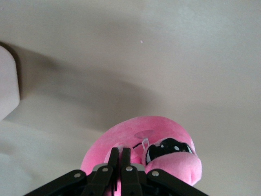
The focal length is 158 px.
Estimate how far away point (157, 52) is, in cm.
37.9
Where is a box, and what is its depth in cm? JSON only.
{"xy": [8, 81], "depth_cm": 38.7}
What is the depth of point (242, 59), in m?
0.37
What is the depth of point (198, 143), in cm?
48.5
